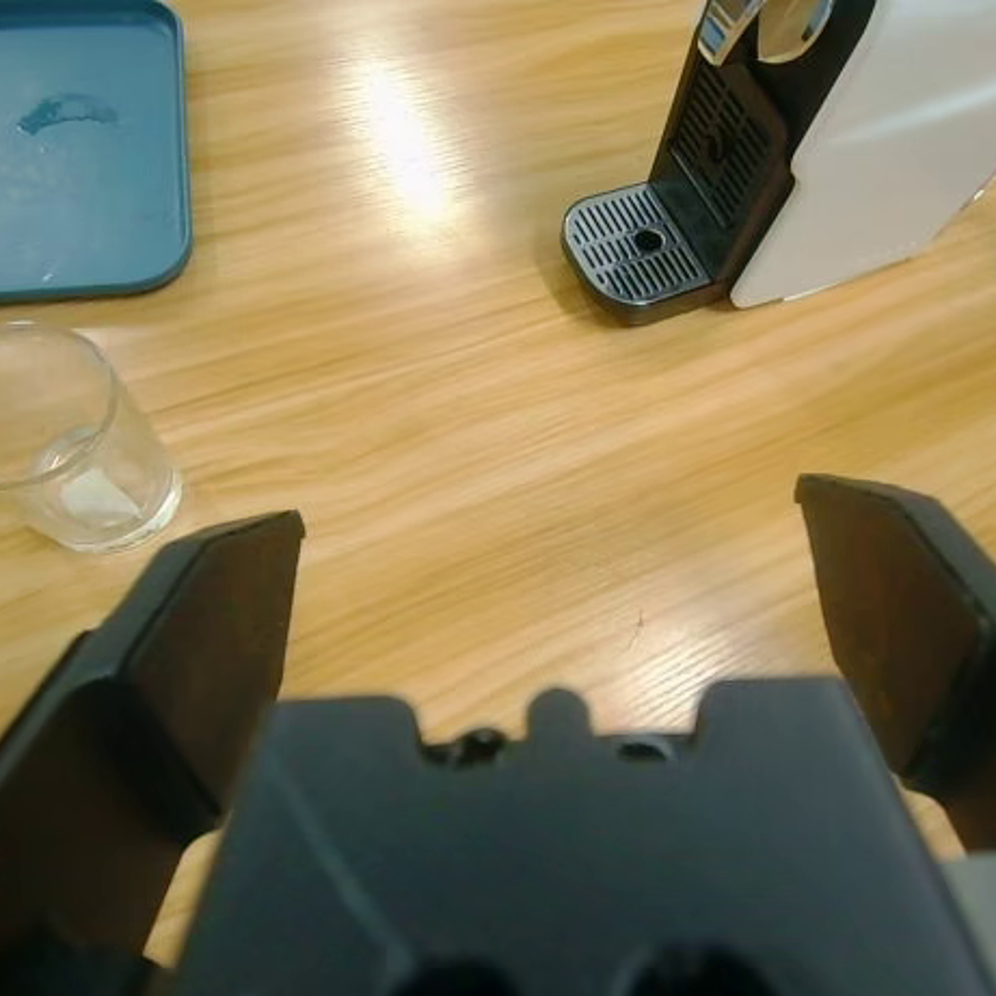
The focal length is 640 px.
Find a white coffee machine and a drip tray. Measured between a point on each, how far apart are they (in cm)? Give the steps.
White coffee machine: at (835, 128), depth: about 29.7 cm
Drip tray: at (627, 249), depth: about 39.5 cm
Offset in the image plane: about 8.4 cm
Depth offset = 39.5 - 29.7 = 9.8 cm
Total distance = sqrt(offset in the image plane^2 + depth offset^2) = sqrt(8.4^2 + 9.8^2) = 12.9 cm
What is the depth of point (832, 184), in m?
0.337
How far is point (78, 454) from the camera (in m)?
0.241
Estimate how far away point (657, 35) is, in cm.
50.2
